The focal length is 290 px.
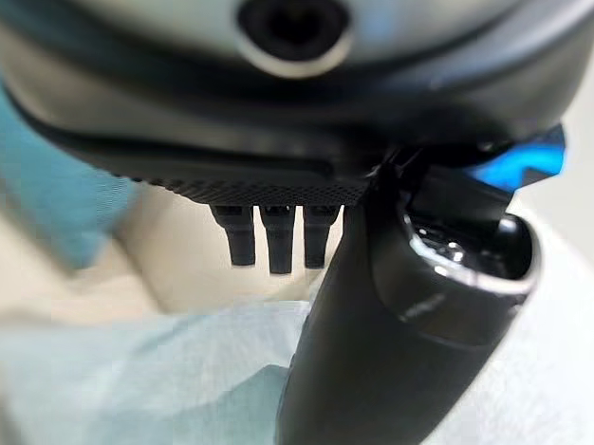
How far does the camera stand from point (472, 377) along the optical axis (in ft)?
0.217

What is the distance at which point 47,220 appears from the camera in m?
0.245

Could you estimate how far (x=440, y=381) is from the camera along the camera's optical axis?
65 mm

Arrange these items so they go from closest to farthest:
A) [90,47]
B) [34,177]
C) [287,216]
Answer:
[90,47]
[287,216]
[34,177]

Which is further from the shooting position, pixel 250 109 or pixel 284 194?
pixel 284 194

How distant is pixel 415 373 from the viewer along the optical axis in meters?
0.066

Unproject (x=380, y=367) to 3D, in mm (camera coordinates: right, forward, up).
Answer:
(21, 69, -36)

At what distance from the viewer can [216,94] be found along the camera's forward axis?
4.9 cm

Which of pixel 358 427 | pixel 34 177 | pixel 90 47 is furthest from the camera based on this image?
pixel 34 177

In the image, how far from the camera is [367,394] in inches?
2.93

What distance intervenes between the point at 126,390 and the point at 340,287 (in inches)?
8.13

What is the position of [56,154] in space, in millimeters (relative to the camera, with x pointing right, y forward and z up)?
(-208, 260, 59)

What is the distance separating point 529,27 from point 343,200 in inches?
2.03

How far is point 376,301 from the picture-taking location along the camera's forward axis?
65 mm

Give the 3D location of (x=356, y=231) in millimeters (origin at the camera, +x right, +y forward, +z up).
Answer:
(15, 72, -2)

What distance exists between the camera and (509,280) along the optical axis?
0.058 metres

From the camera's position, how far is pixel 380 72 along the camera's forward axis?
4.6 centimetres

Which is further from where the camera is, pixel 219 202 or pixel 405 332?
pixel 219 202

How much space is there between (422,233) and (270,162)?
0.127 ft

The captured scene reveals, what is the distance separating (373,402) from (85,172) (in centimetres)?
30.8

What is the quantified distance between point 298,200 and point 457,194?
0.042m

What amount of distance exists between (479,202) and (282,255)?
0.106 meters

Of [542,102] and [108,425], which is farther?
[108,425]
